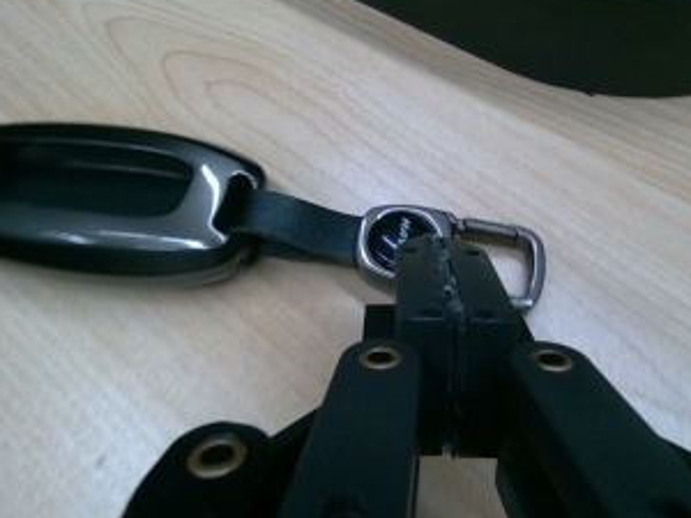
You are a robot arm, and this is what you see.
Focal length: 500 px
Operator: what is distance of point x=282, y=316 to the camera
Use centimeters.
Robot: roughly 11.6 centimetres
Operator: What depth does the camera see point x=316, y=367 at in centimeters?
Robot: roughly 10.9 centimetres
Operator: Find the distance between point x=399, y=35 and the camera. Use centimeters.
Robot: roughly 15.9 centimetres
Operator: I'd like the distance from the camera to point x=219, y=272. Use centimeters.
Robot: roughly 11.7 centimetres
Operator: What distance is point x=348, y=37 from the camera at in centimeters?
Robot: roughly 16.1 centimetres
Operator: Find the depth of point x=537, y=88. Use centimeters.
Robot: roughly 14.2 centimetres
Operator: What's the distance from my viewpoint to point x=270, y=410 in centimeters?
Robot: roughly 10.5 centimetres
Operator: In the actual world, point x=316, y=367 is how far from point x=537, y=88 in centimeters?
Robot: roughly 10.2 centimetres
